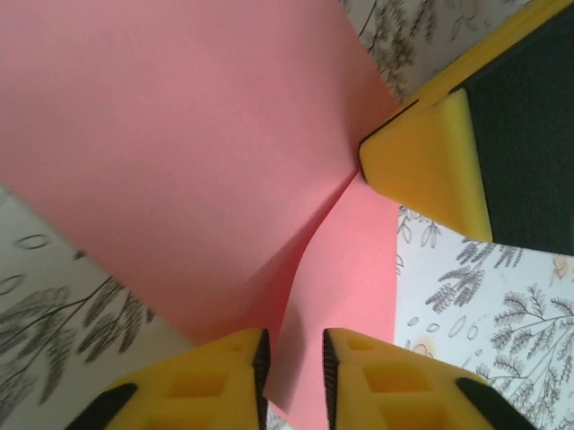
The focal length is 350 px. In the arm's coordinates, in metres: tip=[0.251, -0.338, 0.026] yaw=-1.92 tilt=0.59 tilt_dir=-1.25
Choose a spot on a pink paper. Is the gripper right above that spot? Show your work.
Pink paper: pixel (345, 281)
Spot straight below the gripper: (277, 326)
Error right in the image ≈ 0.025 m
Error up in the image ≈ 0.010 m
Image right, in the arm's axes = (cos(yaw), sin(yaw)) = (cos(-1.92), sin(-1.92)) = (-0.342, -0.940)
Image up, in the arm's axes = (-sin(yaw), cos(yaw)) = (0.940, -0.342)
Move = error right × image right + error up × image up = 0.025 × (-0.342, -0.940) + 0.010 × (0.940, -0.342) = (0.001, -0.027) m
Target = tip + move = (0.251, -0.338) + (0.001, -0.027) = (0.252, -0.365) m
Distance to move = √(0.001² + (-0.027)²) = 0.027 m
Lined up (within 0.02 m)? 0.027 ≥ 0.02, so no
